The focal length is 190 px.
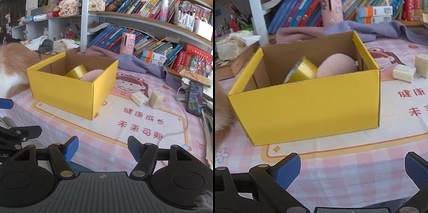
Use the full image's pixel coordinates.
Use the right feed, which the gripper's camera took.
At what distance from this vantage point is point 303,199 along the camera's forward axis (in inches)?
13.68

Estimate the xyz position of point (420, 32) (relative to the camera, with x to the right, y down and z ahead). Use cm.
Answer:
(41.3, -32.4, 70.0)

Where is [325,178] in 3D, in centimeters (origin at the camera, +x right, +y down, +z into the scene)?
(0.3, 11.9, 30.1)

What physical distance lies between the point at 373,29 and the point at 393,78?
1.005ft

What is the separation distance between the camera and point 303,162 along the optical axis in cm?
30.4

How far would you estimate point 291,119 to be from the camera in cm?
31.2

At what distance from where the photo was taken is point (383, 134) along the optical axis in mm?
319

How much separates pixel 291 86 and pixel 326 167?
0.439 ft

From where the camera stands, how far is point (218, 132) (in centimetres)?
37.7

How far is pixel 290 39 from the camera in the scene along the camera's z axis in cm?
67.4

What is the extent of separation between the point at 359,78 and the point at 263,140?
20.4 cm

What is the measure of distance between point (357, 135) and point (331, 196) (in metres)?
0.132

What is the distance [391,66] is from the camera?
1.659 ft

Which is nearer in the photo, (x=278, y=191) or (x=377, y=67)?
(x=278, y=191)

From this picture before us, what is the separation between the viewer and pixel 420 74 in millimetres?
440

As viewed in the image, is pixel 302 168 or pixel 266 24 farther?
pixel 266 24

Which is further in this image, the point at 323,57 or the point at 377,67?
the point at 323,57
